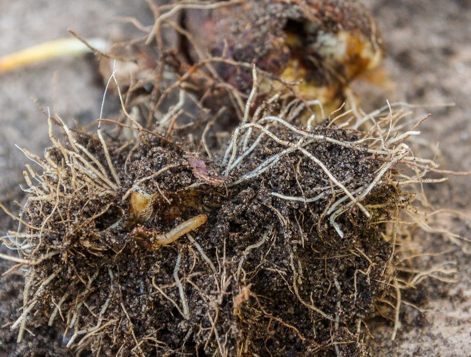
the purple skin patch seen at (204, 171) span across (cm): 0.4
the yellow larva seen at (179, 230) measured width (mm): 3
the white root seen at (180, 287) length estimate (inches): 0.8
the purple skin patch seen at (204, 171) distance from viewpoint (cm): 19.9
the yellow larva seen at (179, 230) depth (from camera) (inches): 7.8
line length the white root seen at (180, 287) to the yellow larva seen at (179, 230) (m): 0.017
